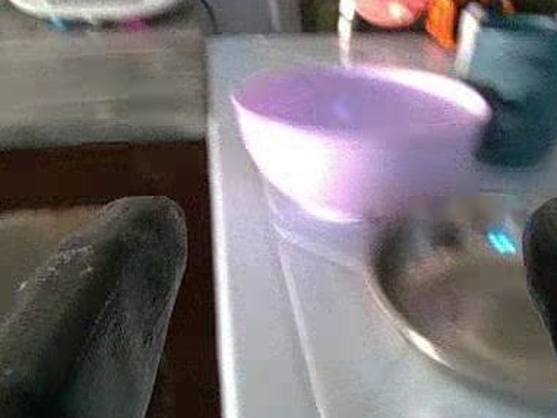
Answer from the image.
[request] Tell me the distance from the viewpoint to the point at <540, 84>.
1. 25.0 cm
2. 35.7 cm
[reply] 2
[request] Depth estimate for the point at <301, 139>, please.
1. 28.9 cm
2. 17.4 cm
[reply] 1
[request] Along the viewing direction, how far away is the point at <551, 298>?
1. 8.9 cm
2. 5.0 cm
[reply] 1
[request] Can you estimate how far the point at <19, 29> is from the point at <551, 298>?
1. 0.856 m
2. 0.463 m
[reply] 1
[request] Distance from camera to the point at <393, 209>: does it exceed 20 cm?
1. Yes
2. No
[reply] 1
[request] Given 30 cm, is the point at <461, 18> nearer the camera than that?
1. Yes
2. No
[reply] 2
